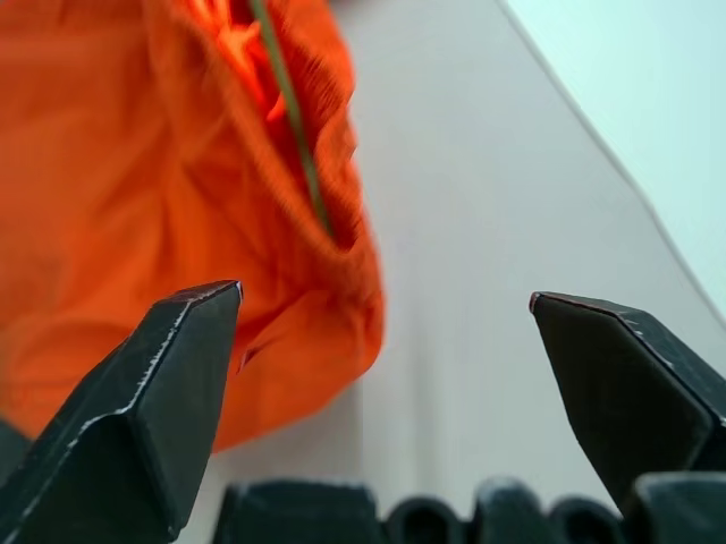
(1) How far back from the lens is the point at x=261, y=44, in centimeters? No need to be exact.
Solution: 13cm
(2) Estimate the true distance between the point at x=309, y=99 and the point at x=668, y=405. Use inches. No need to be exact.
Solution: 4in
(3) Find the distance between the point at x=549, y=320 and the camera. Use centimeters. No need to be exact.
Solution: 10cm
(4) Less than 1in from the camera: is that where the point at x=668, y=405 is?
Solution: no
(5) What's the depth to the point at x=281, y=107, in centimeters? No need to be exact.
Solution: 13cm
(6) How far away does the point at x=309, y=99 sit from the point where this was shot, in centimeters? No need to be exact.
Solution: 13cm
